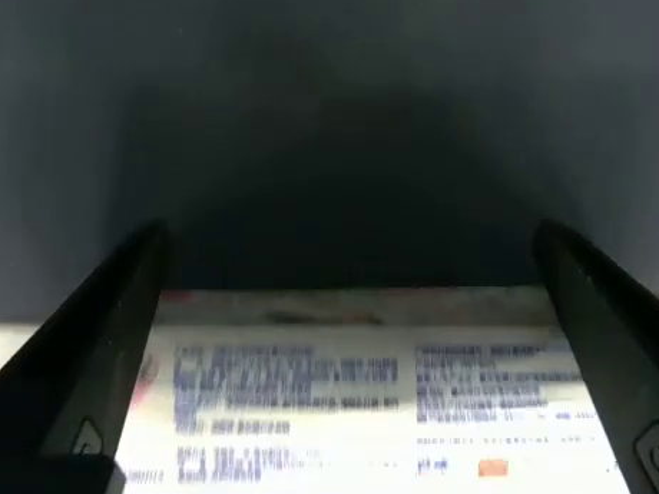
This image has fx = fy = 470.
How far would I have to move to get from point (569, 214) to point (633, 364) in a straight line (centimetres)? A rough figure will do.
Around 10 centimetres, point to point.
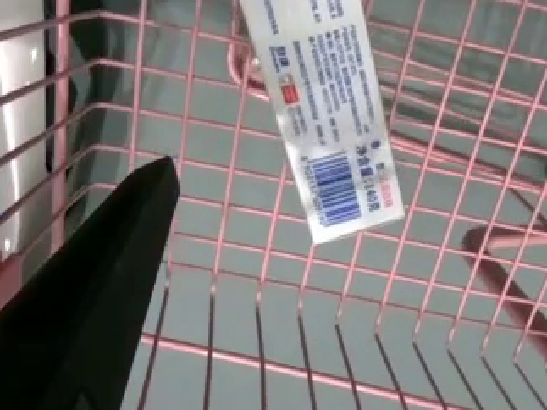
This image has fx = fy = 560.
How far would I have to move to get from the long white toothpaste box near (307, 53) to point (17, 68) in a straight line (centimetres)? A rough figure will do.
Around 60 centimetres, point to point.
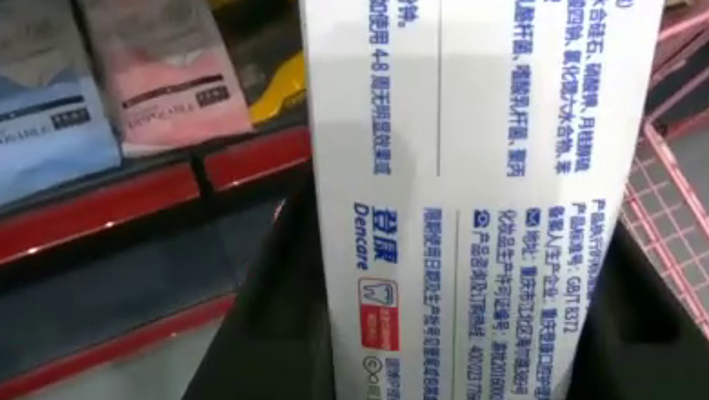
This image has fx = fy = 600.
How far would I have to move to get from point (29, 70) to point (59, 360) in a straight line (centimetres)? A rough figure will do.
Around 52 centimetres, point to point.
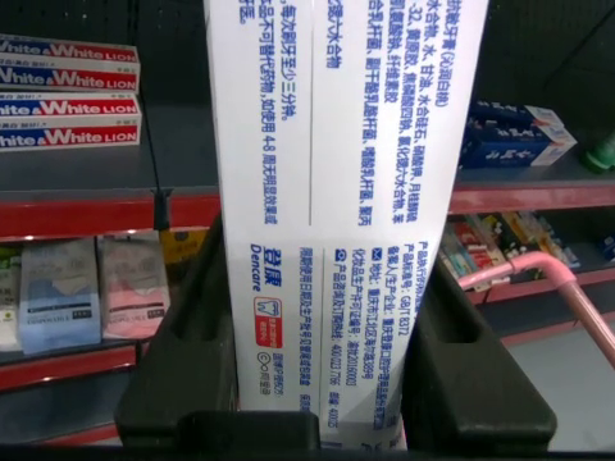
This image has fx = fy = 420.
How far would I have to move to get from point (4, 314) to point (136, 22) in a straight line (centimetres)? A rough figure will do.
Around 51 centimetres, point to point.
